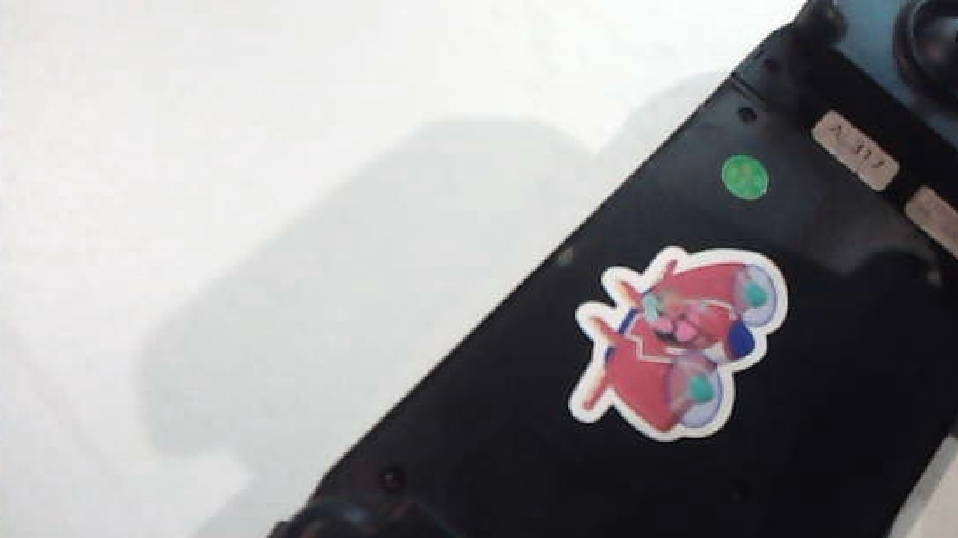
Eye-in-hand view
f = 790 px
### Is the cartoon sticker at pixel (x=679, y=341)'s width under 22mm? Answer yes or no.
no

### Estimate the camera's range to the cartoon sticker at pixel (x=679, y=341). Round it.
~6in

